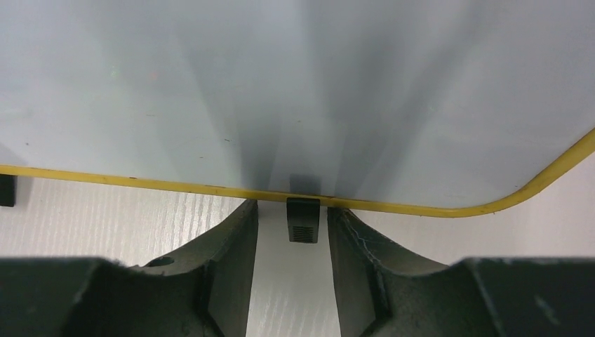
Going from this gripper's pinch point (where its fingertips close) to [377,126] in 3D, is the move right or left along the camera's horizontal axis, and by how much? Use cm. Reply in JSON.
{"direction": "right", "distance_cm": 2.5}

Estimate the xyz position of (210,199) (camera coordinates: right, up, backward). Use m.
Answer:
(-0.044, -0.015, -0.154)

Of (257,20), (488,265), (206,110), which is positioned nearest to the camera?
(488,265)

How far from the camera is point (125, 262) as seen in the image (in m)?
0.153

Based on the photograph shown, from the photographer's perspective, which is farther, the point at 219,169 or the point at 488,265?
the point at 219,169

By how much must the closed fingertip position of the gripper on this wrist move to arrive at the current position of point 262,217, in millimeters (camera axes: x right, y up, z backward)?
(-16, -8, -4)

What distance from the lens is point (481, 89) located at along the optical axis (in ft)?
0.238

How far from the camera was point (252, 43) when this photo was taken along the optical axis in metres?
0.068

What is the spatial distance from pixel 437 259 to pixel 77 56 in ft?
0.547

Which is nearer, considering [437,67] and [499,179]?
[437,67]

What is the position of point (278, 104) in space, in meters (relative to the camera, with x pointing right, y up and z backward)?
(-0.005, 0.018, -0.084)

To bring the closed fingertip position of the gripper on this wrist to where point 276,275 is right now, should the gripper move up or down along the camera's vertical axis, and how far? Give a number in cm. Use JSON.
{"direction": "down", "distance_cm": 3.7}

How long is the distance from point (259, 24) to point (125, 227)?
134mm

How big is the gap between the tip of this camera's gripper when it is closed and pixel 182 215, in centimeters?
5.6

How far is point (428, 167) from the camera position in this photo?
0.102 metres

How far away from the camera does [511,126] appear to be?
0.082 metres

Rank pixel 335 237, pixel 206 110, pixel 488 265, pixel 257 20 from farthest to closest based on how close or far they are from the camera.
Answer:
1. pixel 335 237
2. pixel 206 110
3. pixel 257 20
4. pixel 488 265

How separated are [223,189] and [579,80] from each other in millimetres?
114

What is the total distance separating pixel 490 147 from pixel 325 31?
0.062m

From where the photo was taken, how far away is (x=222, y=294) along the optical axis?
0.076 metres

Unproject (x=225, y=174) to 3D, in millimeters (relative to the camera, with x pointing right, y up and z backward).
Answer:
(-27, -2, -117)

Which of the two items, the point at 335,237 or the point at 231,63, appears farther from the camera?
the point at 335,237

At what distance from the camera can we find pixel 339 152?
10.0cm

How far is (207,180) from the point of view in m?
0.122

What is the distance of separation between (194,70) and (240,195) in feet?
0.211

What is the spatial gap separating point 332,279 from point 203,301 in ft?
0.339

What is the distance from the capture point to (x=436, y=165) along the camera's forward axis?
10.0 centimetres
